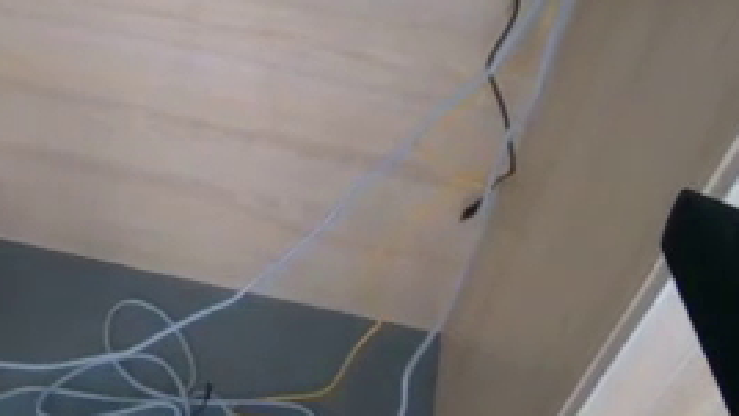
The spot at (448, 125) appears at a camera distance of 1.131 m.
Of the spot at (550, 411) and the spot at (75, 95), the one farther from the camera is the spot at (75, 95).
Measured from the camera, the spot at (550, 348) is 0.801 m away.
The distance separating the spot at (550, 411) and the spot at (362, 73) is roughly 0.485 m.
The spot at (362, 73) appears at a camera distance of 1.089 m.
The spot at (108, 180) has a depth from the camera of 1.248 m.
From where the picture was taken, the spot at (241, 78) is about 1.106 m away.
